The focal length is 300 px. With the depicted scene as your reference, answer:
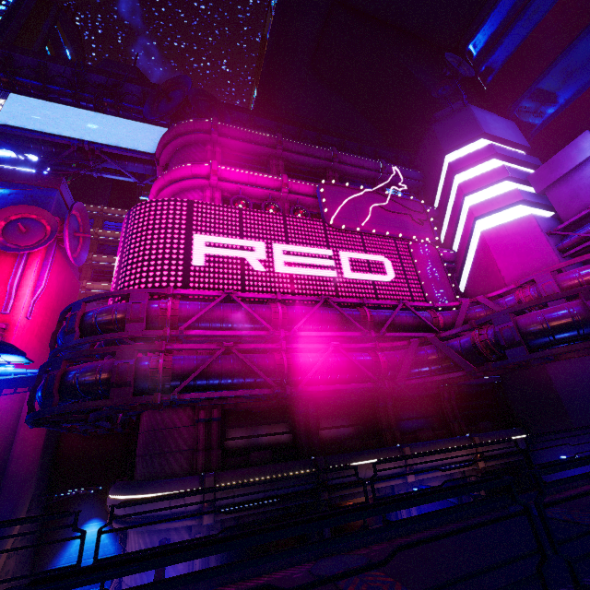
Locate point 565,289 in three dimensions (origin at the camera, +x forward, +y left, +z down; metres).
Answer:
(14.87, -13.64, -0.30)

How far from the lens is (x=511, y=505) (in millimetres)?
7223

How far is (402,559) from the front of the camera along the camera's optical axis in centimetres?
512

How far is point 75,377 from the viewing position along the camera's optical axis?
11.1 meters

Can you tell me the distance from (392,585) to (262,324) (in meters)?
10.3

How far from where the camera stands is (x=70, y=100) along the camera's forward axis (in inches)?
1081

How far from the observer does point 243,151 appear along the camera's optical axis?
23.4 m

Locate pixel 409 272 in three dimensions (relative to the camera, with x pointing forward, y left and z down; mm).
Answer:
(20875, -8122, -1598)

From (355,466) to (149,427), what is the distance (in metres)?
11.6

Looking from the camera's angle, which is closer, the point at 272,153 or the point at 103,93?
the point at 272,153

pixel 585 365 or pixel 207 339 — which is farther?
pixel 585 365

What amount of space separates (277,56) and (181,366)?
5524 centimetres

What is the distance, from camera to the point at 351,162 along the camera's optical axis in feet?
86.0

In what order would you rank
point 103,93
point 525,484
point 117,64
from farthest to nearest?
point 117,64, point 103,93, point 525,484

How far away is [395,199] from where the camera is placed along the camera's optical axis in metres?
24.1

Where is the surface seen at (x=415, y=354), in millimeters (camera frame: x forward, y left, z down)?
(15094, -6155, 3042)

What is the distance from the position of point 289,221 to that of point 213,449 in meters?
13.6

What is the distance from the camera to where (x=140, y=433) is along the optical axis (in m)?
15.0

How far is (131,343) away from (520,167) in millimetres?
32622

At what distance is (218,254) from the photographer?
1634cm

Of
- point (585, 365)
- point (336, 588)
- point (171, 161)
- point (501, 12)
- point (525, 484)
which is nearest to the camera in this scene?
point (336, 588)

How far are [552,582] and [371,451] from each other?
12.1 m
